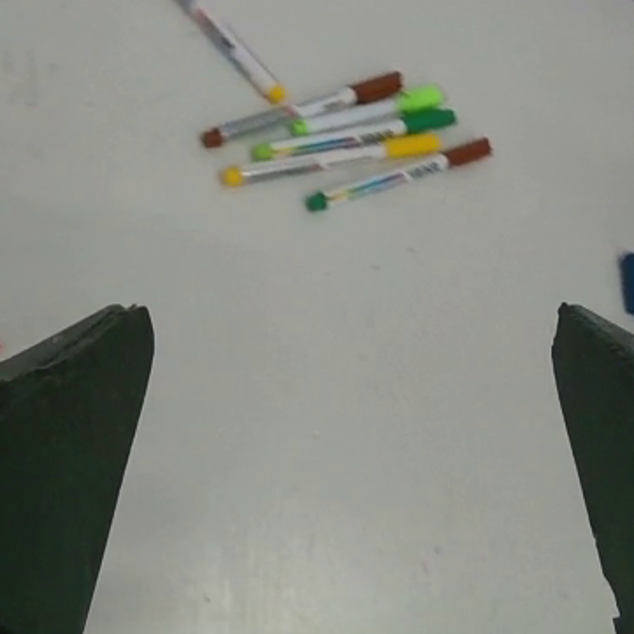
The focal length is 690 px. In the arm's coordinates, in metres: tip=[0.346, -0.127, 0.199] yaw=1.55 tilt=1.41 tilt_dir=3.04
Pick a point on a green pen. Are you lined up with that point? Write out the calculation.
Green pen: at (420, 99)
Going straight down, the gripper lands at: (162, 465)
Offset right in the image: about 0.124 m
Offset up in the image: about 0.231 m
Image right, in the arm's axes = (cos(yaw), sin(yaw)) = (cos(1.55), sin(1.55)) = (0.021, 1.000)
Image up, in the arm's axes = (-sin(yaw), cos(yaw)) = (-1.000, 0.021)
Move = offset right * image right + offset up * image up = 0.124 * (0.021, 1.000) + 0.231 * (-1.000, 0.021) = (-0.228, 0.129) m
New position = tip + move = (0.346, -0.127) + (-0.228, 0.129) = (0.118, 0.002) m
Length of the move = sqrt((-0.228)^2 + 0.129^2) = 0.262 m
Lined up (within 0.02 m)? 0.262 >= 0.02, so no
